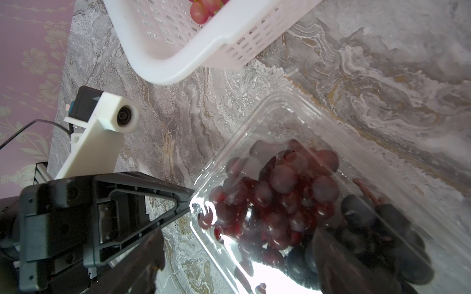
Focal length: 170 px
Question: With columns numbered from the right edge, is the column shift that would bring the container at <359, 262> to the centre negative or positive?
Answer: Positive

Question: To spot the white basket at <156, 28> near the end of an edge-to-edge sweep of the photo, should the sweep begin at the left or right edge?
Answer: Right

